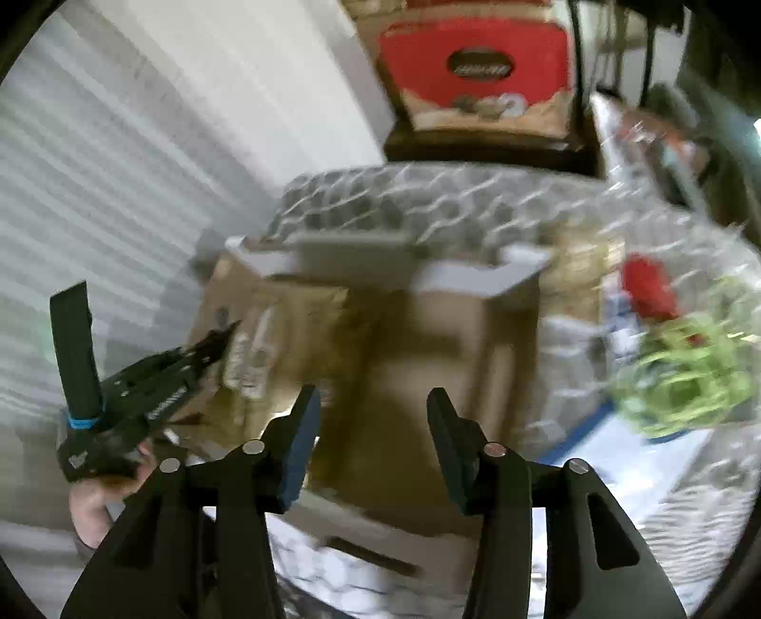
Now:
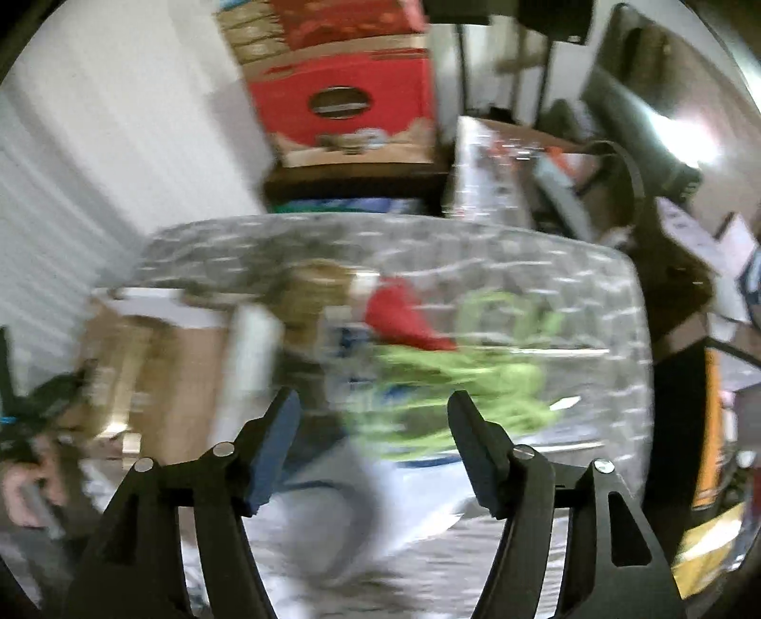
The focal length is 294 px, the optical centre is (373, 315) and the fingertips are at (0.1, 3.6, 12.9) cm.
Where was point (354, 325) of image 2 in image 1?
[620, 297]
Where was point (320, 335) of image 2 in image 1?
[601, 307]
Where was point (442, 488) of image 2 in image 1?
[669, 463]
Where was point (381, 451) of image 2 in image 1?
[639, 427]
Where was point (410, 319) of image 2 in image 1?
[661, 296]
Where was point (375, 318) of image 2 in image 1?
[632, 292]
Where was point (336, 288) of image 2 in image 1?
[597, 255]
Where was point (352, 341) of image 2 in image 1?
[624, 314]
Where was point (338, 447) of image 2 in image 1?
[602, 426]
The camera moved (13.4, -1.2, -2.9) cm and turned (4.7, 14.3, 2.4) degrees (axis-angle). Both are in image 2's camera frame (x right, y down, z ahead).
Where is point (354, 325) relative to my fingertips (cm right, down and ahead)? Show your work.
Same point in image 1: (620, 297)
Lens distortion: too large to triangulate
Estimated depth ≈ 20.6 cm
Right of the camera = (x - centre x) × depth / focal length = (354 - 373) × 20.6 / 294 = -1.3 cm
Down from the camera = (y - centre y) × depth / focal length = (325 - 315) × 20.6 / 294 = 0.7 cm
From the fingertips = (right, down, depth) - fingertips = (-1.3, 0.7, 20.6) - (0.1, 3.6, 12.9) = (-1.4, -2.9, 7.7) cm
Would closing now pinch that exact spot? no
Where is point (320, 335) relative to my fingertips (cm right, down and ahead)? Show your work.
Same point in image 1: (601, 307)
Lens distortion: too large to triangulate
Estimated depth ≈ 20.5 cm
Right of the camera = (x - centre x) × depth / focal length = (320 - 373) × 20.5 / 294 = -3.7 cm
Down from the camera = (y - centre y) × depth / focal length = (335 - 315) × 20.5 / 294 = 1.4 cm
From the fingertips = (right, down, depth) - fingertips = (-3.7, 1.4, 20.5) - (0.1, 3.6, 12.9) = (-3.8, -2.2, 7.6) cm
Would closing now pinch that exact spot? no
